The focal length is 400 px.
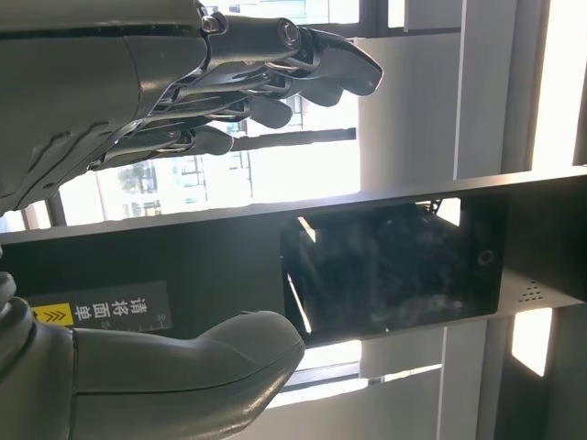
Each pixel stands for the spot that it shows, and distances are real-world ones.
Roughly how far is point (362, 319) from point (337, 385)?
131.6 cm

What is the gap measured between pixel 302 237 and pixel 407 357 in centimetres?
139.4

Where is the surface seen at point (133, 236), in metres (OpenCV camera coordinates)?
(-0.122, 0.012, 0.292)

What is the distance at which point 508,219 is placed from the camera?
1.089 ft

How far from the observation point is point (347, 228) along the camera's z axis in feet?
1.046

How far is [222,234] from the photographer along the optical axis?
0.304 metres

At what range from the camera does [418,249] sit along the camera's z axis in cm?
33.2

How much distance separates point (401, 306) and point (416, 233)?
6.6cm

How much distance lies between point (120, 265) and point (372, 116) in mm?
1160

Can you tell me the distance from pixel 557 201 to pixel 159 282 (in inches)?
12.75

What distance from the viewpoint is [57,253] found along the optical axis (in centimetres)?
28.6

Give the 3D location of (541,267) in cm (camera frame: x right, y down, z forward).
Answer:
(20.8, 4.0, 34.8)

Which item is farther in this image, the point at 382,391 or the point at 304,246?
the point at 382,391

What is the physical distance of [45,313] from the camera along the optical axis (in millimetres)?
297

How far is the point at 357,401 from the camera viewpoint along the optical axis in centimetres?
155.2

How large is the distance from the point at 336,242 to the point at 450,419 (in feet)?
5.090

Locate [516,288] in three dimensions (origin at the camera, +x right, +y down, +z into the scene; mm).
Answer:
(190, 58, 352)

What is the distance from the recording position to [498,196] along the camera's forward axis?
325 mm

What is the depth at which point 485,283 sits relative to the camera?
0.348 m

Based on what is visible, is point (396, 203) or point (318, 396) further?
point (318, 396)
